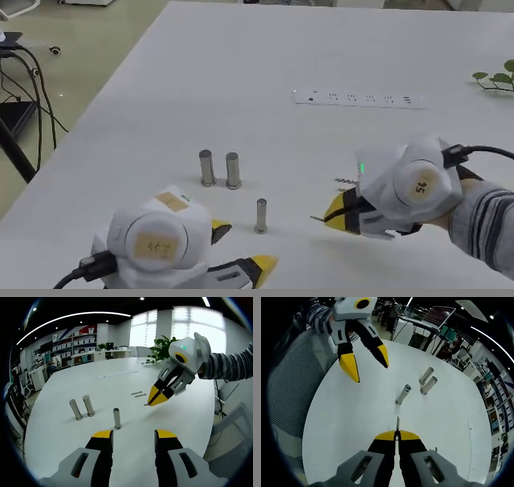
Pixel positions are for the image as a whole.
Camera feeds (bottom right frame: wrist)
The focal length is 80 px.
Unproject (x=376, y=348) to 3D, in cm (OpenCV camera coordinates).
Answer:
(-3.0, -8.8, 14.2)

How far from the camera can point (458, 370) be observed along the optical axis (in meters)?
0.53

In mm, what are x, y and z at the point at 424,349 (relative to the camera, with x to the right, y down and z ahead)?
(309, -430, 689)

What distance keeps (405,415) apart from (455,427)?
0.662 feet

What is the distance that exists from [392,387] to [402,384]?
34 mm

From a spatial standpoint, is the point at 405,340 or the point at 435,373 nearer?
the point at 435,373

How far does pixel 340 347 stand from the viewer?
0.313 feet

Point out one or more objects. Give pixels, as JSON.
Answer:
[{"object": "thin cotter pin", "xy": [397, 422]}]

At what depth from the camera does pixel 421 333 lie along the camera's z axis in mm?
1447

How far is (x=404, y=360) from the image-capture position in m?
0.33

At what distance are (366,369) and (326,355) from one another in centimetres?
16.8

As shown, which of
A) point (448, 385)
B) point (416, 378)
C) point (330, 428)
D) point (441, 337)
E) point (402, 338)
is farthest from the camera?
point (402, 338)

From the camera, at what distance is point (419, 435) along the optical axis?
0.18 metres

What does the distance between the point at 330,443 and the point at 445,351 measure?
8.485 feet

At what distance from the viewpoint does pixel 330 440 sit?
0.12 metres

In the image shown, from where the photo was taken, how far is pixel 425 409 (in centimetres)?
22.0

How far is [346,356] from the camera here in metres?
0.10

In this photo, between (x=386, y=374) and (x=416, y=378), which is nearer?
(x=386, y=374)
